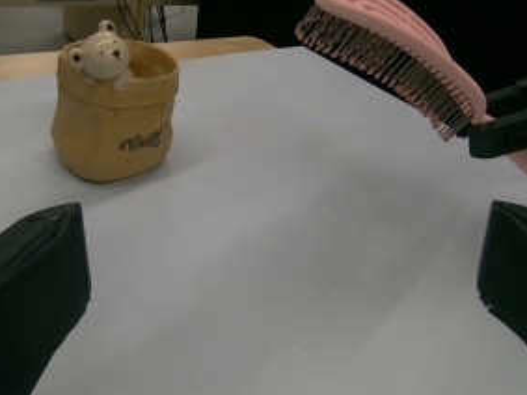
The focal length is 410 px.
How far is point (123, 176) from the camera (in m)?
0.28
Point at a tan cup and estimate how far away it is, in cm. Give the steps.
Pixel: (112, 123)
Edge pixels: (57, 105), (170, 116)
Size in pixels = √((170 − 57)² + (116 − 105)²) = 114 px
Actual size ≈ 7.3 cm
Depth = focal length × actual size / size in pixels = 410 × 7.3 / 114 = 26.3 cm
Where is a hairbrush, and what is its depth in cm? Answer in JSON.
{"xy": [360, 28], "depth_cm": 21.4}
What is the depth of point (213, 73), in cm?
48.0
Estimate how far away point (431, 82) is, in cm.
22.5
